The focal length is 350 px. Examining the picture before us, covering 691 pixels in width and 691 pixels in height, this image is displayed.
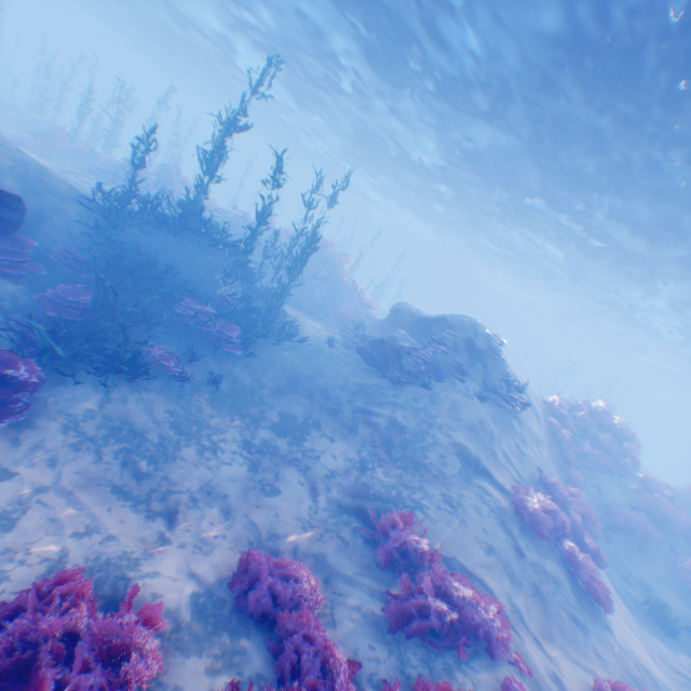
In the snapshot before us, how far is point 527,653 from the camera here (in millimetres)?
6457

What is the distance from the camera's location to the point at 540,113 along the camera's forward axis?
528 inches

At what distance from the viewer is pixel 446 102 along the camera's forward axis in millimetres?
16203

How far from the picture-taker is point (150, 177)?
2344 centimetres

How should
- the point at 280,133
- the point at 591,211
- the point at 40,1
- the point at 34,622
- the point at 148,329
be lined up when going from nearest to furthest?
the point at 34,622 → the point at 148,329 → the point at 591,211 → the point at 280,133 → the point at 40,1

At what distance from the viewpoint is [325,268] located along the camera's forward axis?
24.1 meters

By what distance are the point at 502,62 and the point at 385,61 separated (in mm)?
6125

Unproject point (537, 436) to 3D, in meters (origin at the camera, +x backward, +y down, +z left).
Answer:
(-14.45, 3.82, -8.02)

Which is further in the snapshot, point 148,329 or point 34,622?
point 148,329

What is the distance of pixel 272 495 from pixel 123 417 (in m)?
3.84

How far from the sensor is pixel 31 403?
6.45m

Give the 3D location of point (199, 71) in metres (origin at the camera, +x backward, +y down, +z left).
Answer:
(-36.22, -28.69, 15.34)

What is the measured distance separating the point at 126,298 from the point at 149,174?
62.4 feet

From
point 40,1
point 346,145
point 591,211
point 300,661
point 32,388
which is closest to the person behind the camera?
point 300,661

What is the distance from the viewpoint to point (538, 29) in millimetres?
10133

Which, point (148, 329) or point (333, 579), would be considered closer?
point (333, 579)

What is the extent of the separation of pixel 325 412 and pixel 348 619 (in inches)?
228

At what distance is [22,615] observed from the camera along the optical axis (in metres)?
4.17

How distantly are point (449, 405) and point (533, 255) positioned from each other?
25.2 meters

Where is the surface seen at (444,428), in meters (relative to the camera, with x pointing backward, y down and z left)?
(-11.34, 2.71, -3.24)

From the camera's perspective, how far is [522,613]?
7438mm

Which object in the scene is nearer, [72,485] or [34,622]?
[34,622]

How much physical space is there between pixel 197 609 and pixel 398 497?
5.21 metres
